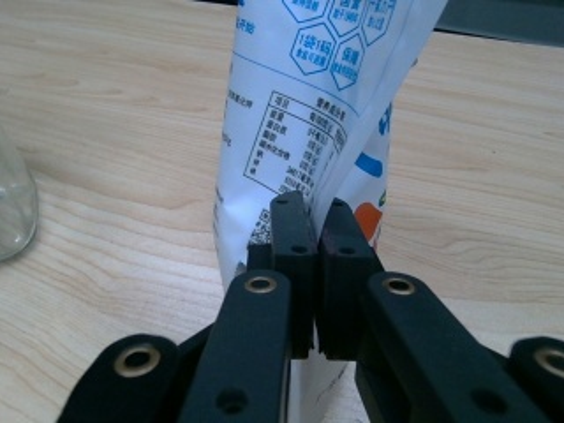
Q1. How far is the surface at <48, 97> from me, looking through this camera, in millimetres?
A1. Looks like 326mm.

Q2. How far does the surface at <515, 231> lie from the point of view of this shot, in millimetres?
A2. The surface at <515, 231> sits about 217mm away.

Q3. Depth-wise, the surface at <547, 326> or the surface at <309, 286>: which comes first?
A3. The surface at <309, 286> is closer.

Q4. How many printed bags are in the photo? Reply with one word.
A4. One

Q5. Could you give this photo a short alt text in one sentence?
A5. A black gripper closes on a white and blue printed pouch on a pale wooden table.

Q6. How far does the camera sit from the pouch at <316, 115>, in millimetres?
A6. About 117mm.

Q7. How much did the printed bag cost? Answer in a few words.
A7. Can't tell from the photo.

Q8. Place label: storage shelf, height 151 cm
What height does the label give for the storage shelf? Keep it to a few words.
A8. 151 cm

